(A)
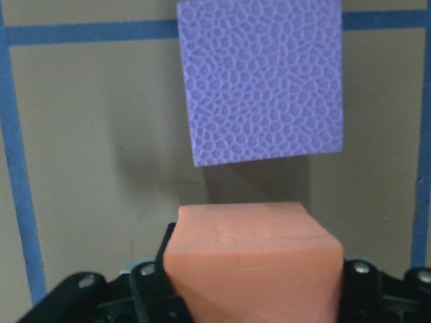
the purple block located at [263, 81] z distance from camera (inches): 4.4
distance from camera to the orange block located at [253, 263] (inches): 4.2
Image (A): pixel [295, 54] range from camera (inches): 4.3
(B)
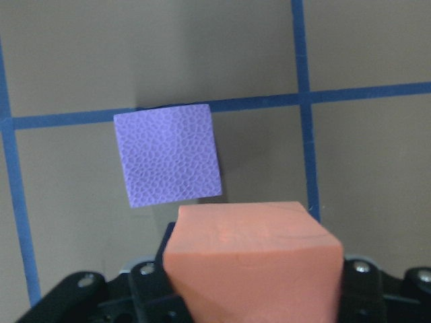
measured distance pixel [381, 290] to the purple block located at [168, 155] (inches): 5.6
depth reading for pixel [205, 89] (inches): 9.1
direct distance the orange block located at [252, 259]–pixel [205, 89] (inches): 6.0
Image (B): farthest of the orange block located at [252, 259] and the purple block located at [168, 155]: purple block
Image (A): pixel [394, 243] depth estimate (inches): 7.2
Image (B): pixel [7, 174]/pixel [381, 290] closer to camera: pixel [381, 290]
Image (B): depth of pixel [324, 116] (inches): 9.5
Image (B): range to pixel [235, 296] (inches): 4.3
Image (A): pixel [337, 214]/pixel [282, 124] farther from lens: pixel [337, 214]
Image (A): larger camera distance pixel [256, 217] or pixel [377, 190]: pixel [377, 190]
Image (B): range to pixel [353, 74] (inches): 9.5
